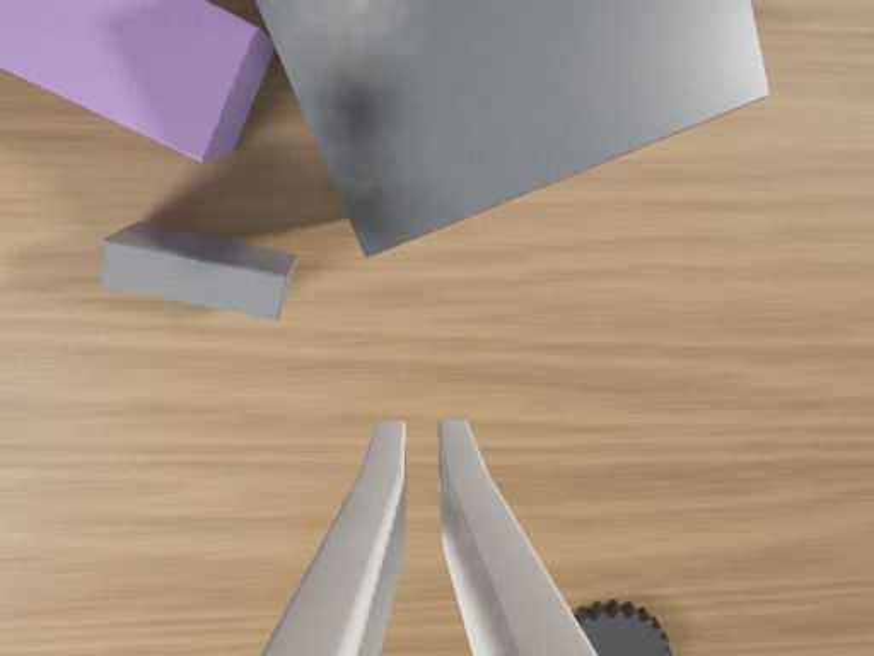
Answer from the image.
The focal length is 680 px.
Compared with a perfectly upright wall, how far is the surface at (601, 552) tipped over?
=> around 90°
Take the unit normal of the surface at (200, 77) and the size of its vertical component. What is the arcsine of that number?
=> around 90°
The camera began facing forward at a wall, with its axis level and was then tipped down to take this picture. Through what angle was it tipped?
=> around 72°
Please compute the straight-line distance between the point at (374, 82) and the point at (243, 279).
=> around 8.0 centimetres
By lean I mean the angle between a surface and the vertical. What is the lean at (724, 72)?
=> around 90°
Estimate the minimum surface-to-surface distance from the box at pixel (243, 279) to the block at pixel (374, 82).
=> around 2.8 centimetres
